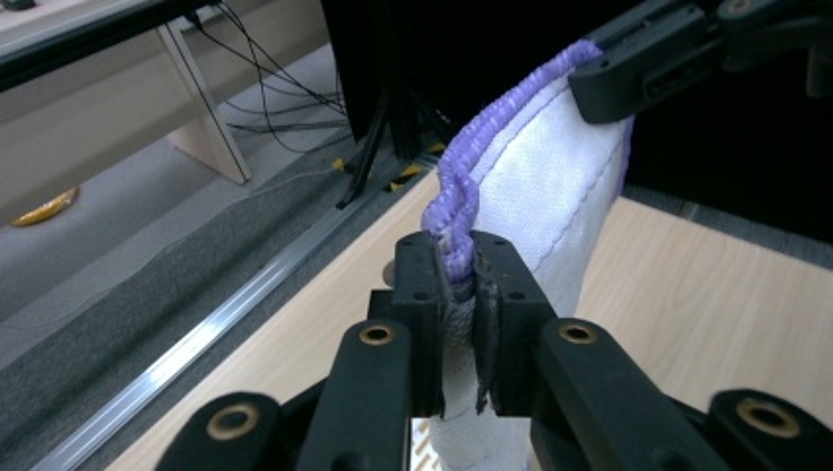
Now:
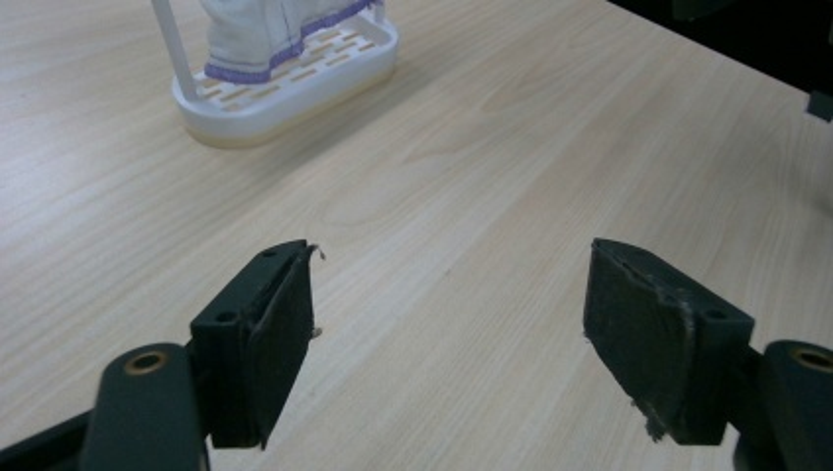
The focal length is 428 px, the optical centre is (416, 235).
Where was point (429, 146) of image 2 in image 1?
out of view
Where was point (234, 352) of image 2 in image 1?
on the gripper
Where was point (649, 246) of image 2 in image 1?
out of view
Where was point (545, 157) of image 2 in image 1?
out of view
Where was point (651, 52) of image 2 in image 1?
[756, 289]
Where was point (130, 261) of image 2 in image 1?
out of view
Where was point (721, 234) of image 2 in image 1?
out of view
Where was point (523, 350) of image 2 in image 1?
out of view
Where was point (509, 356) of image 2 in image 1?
out of view
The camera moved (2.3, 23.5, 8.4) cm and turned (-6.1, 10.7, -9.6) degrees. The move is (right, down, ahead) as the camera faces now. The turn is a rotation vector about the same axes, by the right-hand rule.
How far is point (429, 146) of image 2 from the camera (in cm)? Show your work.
Match in image 1: out of view, so can't triangulate
Depth by eye ≈ 28.9 cm
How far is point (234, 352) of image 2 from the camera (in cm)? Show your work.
Match in image 1: it moves with the camera, so can't triangulate
Depth by eye ≈ 6.3 cm
